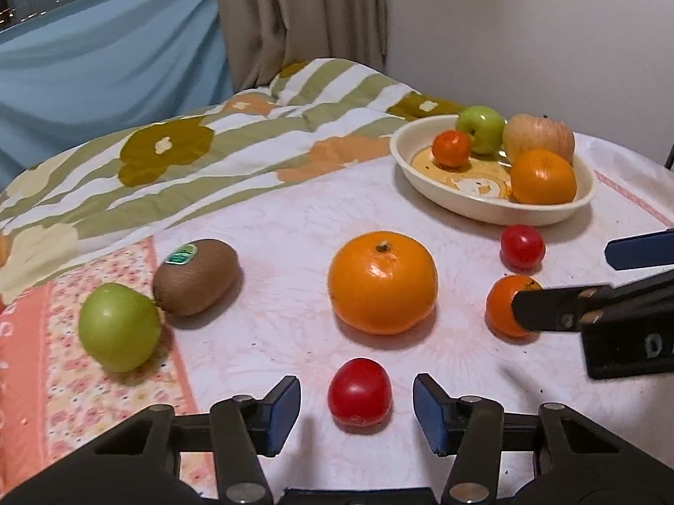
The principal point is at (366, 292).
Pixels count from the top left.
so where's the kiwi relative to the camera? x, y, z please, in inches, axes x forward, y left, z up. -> 8.4, 3.8, 0.5
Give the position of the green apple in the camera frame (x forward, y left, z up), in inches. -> 7.0, 5.2, -0.6
